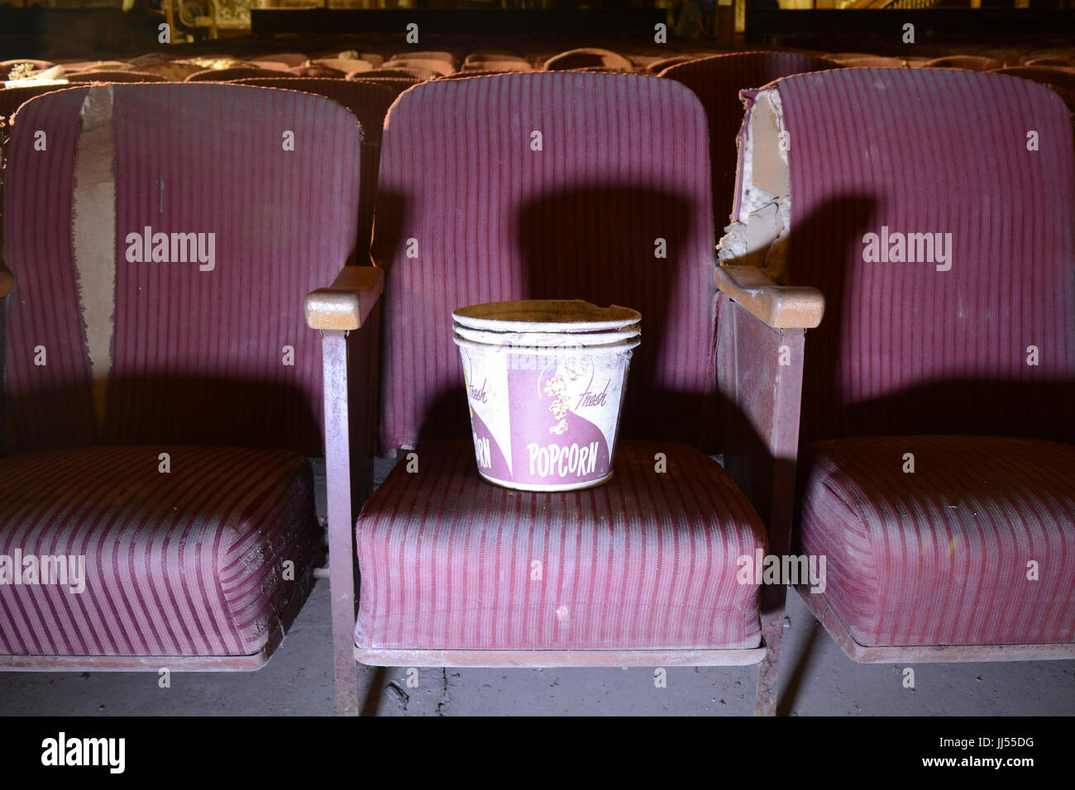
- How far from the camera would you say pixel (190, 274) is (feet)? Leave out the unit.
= 5.1
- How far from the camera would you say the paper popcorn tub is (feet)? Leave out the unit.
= 3.9
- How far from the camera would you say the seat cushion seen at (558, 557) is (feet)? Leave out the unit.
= 3.8
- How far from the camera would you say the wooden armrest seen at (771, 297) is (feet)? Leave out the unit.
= 4.0
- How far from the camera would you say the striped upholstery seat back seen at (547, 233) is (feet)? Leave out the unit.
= 5.0
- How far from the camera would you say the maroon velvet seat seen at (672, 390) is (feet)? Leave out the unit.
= 5.1
